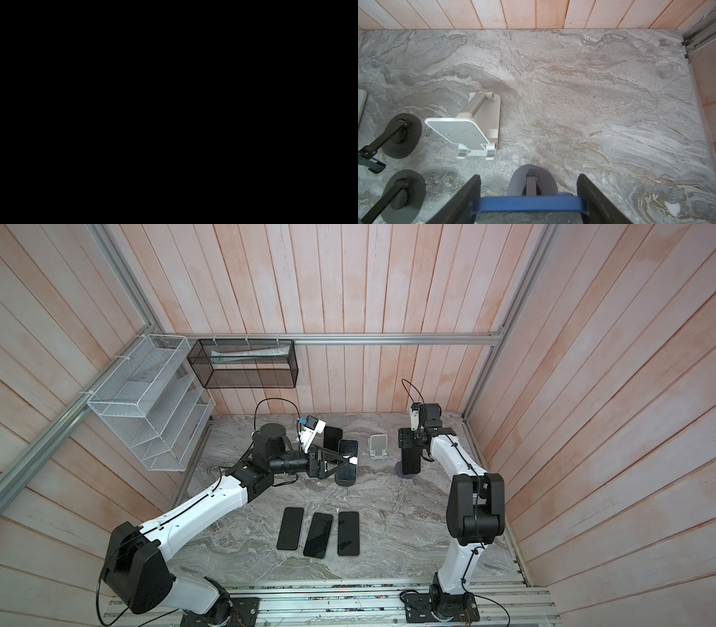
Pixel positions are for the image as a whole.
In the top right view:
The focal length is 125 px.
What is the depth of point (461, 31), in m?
0.309
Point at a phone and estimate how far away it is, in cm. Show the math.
Location: (528, 204)
Opposite edges: (478, 203), (584, 203)
Size in the image = 584 − 478 = 106 px
Physical size ≈ 6.2 cm
Depth = focal length × physical size / size in the image = 125 × 6.2 / 106 = 7.3 cm
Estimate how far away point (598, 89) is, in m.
0.244
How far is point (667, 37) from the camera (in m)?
0.259
